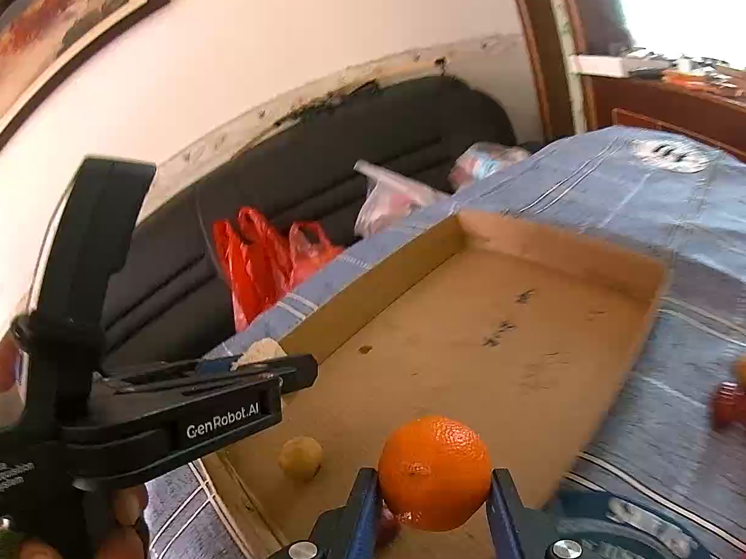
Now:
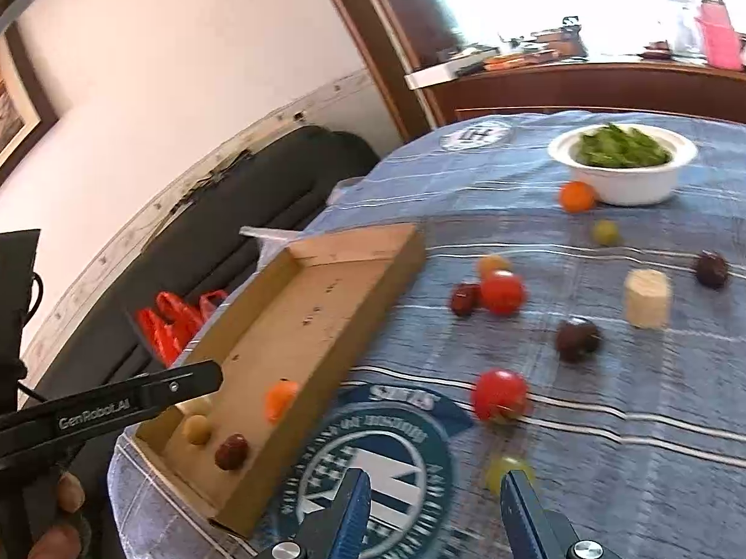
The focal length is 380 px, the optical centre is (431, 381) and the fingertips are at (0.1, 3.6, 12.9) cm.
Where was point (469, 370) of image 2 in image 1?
[729, 514]
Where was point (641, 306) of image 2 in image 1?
out of view
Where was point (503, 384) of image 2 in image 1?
out of view
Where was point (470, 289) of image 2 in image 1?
[737, 396]
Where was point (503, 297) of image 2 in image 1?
out of view
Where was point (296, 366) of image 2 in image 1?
[483, 407]
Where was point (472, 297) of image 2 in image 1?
[738, 408]
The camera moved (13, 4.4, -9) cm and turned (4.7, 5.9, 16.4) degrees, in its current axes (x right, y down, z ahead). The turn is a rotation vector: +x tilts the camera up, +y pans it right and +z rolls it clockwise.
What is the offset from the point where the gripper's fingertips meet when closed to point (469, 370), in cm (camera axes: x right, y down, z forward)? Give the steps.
Same point in image 1: (729, 514)
Lens distortion: too large to triangulate
Estimated depth ≈ 24.6 cm
Right of the camera = (x − centre x) × depth ÷ focal length = (469 − 431) × 24.6 ÷ 380 = 2.5 cm
Down from the camera = (y − centre y) × depth ÷ focal length = (370 − 381) × 24.6 ÷ 380 = -0.7 cm
From the fingertips = (right, down, depth) − fingertips = (2.5, -0.7, 24.6) − (0.1, 3.6, 12.9) = (2.4, -4.3, 11.7) cm
Between the fingers? no
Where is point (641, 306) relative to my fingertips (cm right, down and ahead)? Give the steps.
Same point in image 1: out of view, so can't triangulate
Estimated depth ≈ 20.6 cm
Right of the camera ≈ 13.0 cm
Down from the camera ≈ -4.6 cm
From the fingertips = (right, down, depth) − fingertips = (13.0, -4.6, 20.6) − (0.1, 3.6, 12.9) = (12.9, -8.2, 7.7) cm
Between the fingers? no
